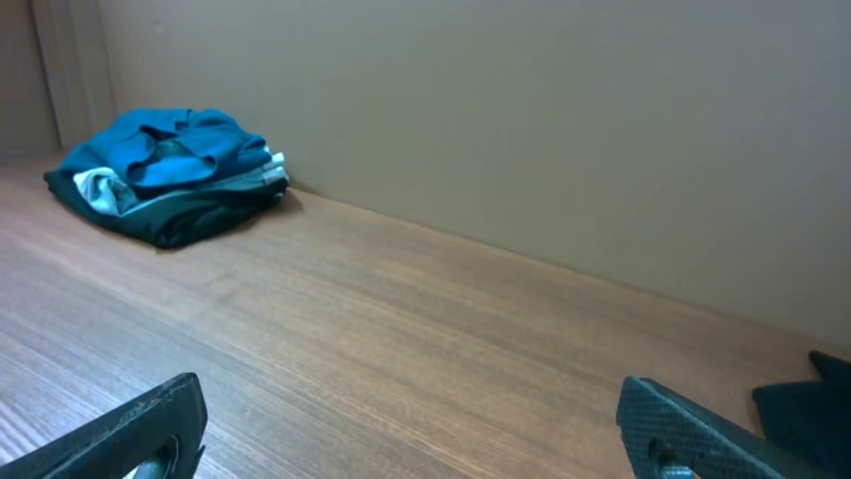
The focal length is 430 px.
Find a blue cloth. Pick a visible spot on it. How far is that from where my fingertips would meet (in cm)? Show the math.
Where the fingertips would meet: at (420, 397), depth ≈ 9.5 cm
Blue cloth: at (173, 148), depth ≈ 60.1 cm
Forward = object depth - fingertip depth = 60.1 - 9.5 = 50.6 cm
Right of the fingertips ≈ -34.8 cm
Down from the fingertips ≈ -16.1 cm
Straight-line distance = √(forward² + right² + down²) = √(50.6² + (-34.8)² + (-16.1)²) = 63.5 cm
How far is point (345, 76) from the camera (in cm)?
66.0
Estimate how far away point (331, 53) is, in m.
0.658
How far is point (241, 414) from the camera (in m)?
0.318
